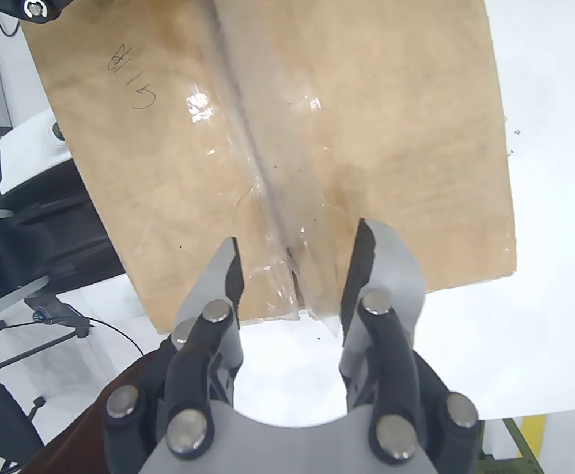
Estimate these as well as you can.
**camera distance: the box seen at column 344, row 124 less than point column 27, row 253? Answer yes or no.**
yes

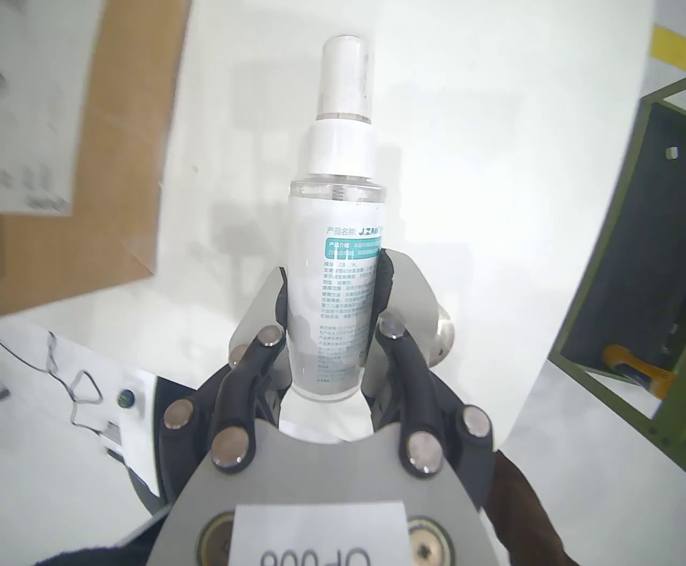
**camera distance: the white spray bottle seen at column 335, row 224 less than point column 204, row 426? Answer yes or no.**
no

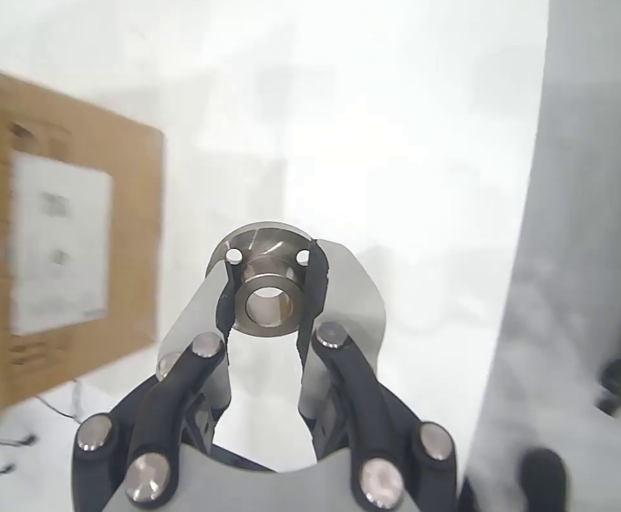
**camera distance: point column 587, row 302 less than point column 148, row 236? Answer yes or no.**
no

